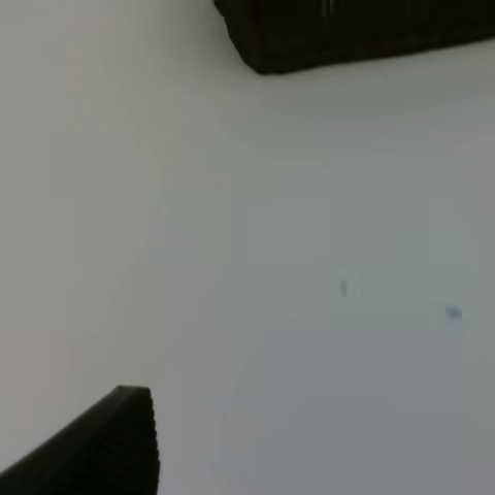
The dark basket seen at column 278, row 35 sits 0.383 metres from the gripper's fingertips.
